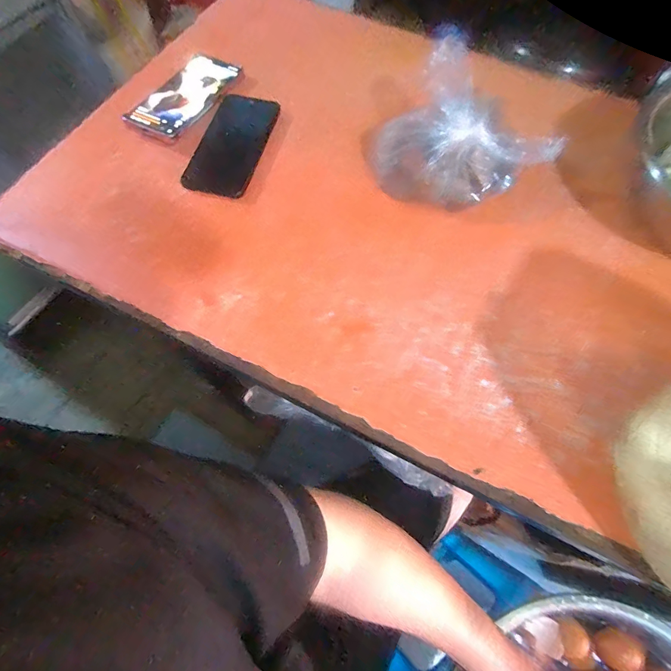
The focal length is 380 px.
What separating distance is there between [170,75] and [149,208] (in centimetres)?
22.2

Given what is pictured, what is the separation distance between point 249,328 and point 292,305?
0.050 metres

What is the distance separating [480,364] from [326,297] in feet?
0.556

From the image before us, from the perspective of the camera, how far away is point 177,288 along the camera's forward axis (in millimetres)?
407

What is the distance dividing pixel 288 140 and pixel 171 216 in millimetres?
174

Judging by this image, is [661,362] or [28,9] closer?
[661,362]

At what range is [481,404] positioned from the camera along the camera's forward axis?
14.27 inches

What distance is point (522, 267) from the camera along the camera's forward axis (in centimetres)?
41.3

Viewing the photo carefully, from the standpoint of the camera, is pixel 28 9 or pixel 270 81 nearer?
pixel 270 81

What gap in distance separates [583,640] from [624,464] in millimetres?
325

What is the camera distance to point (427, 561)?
0.353 metres

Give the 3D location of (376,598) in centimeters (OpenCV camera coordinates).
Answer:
(3.4, 21.5, 31.4)

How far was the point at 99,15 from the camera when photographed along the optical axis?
36.56 inches

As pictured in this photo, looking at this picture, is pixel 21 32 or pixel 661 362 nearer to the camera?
pixel 661 362

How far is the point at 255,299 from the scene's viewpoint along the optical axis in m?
0.405

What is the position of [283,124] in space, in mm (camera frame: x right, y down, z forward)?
(-67, -273, 498)

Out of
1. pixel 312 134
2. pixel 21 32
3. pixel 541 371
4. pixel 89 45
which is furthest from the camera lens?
pixel 89 45

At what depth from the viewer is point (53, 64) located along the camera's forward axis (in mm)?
876

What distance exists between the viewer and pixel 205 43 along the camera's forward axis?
0.541 meters

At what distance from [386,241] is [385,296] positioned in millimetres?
71

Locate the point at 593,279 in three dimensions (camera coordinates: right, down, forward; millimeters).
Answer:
(272, -59, 403)

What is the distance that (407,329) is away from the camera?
0.392 metres

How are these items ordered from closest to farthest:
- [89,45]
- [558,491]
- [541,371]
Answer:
[558,491] < [541,371] < [89,45]
